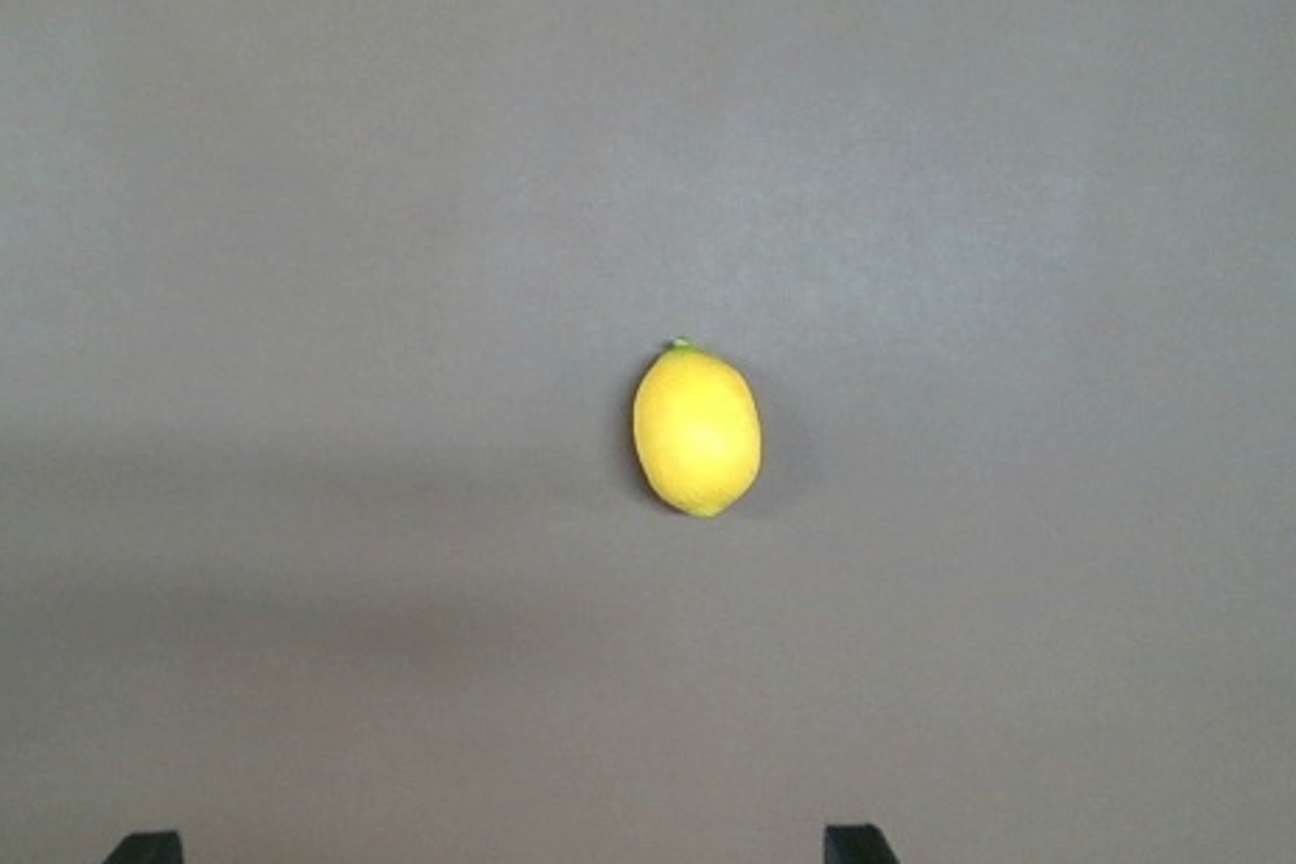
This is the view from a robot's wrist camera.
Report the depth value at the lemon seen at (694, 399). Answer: approximately 54.4 cm
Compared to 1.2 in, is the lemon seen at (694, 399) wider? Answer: yes
